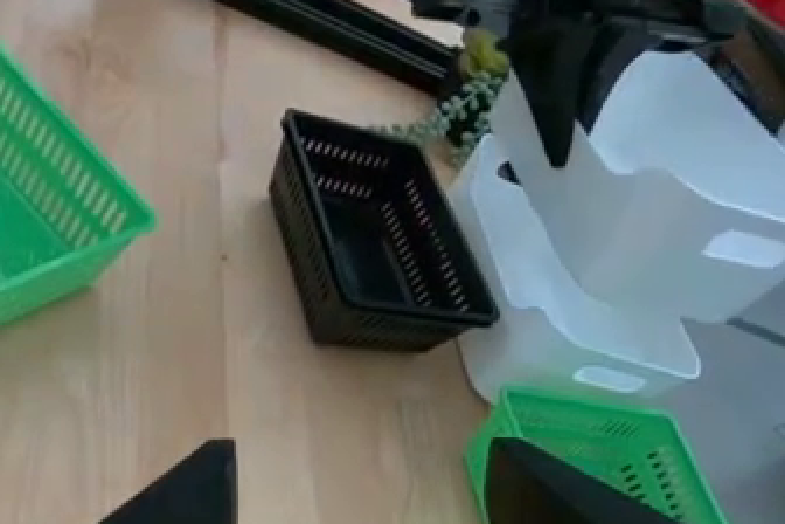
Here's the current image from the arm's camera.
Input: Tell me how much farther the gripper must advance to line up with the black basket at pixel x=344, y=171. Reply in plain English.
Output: The approach depth from the fingertips to the black basket at pixel x=344, y=171 is about 423 millimeters.
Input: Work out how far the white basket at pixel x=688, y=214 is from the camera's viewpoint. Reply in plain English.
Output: Looking through the camera, the white basket at pixel x=688, y=214 is about 373 millimeters away.
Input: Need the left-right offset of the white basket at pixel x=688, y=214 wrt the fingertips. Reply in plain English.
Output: The lateral shift required before the jaws line up with the white basket at pixel x=688, y=214 is 187 millimeters right.
